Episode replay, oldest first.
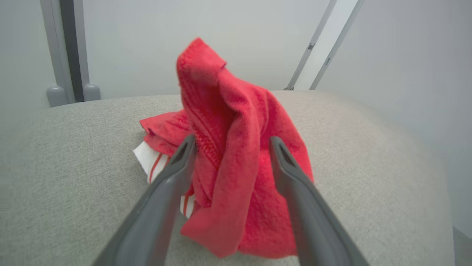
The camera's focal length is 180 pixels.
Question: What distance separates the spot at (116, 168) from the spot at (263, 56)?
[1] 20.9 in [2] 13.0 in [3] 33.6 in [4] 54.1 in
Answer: [3]

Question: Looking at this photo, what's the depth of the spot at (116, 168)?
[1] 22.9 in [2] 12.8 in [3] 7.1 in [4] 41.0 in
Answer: [3]

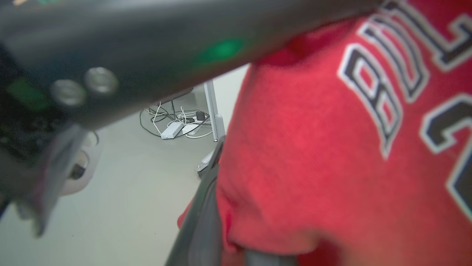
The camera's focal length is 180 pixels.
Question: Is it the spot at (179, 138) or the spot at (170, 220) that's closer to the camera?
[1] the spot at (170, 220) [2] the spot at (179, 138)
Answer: [1]

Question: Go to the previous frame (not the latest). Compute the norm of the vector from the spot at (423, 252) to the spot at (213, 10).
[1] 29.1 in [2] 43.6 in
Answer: [1]

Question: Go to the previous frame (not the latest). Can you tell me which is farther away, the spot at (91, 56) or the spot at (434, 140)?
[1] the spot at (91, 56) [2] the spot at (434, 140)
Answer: [2]

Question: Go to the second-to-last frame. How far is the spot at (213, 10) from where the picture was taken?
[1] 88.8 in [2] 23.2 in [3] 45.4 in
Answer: [2]

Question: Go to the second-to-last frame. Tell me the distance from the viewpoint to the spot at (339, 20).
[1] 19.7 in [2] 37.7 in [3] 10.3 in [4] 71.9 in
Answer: [2]

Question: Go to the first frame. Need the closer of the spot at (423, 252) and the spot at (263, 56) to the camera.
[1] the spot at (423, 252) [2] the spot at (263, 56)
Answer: [1]

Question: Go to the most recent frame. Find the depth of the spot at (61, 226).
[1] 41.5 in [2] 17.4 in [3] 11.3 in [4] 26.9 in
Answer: [4]

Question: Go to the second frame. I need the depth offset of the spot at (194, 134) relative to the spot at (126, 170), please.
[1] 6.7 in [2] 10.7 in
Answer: [2]

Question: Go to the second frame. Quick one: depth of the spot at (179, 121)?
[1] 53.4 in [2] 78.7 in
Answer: [1]

